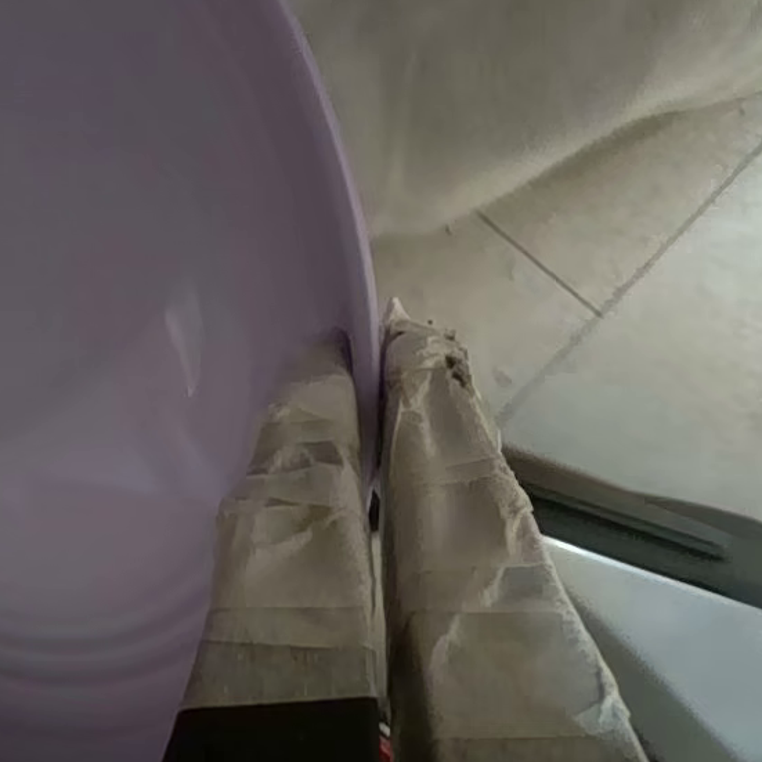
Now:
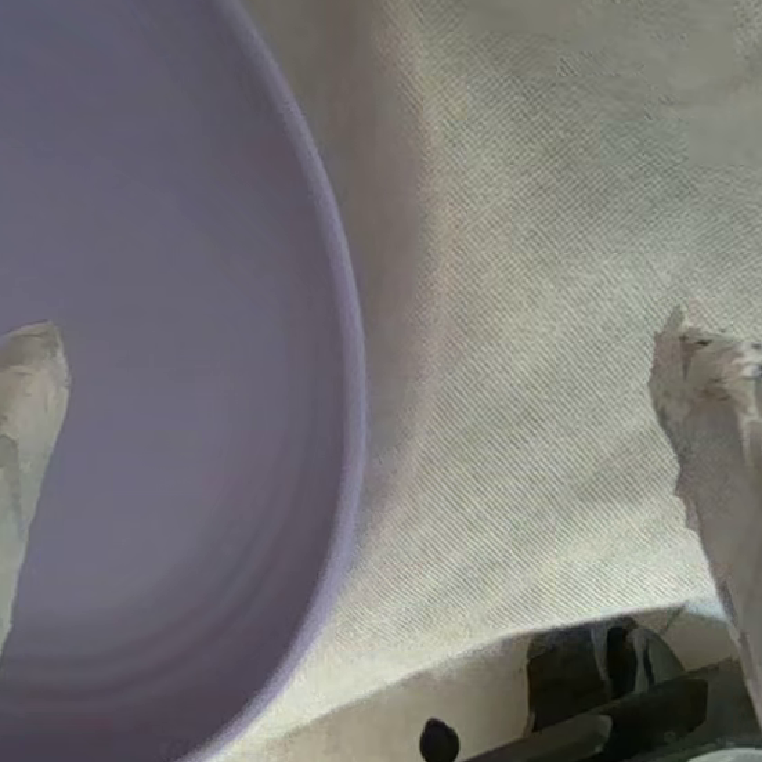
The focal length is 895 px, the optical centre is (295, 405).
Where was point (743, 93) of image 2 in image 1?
out of view
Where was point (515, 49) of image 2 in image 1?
out of view
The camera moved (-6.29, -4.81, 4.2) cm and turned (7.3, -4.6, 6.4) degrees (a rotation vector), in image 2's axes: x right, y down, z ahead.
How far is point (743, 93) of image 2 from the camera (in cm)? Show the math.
Same point in image 1: out of view, so can't triangulate
Depth ~ 11.1 cm
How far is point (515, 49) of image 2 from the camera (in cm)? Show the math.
Same point in image 1: out of view, so can't triangulate
Depth ~ 12.0 cm
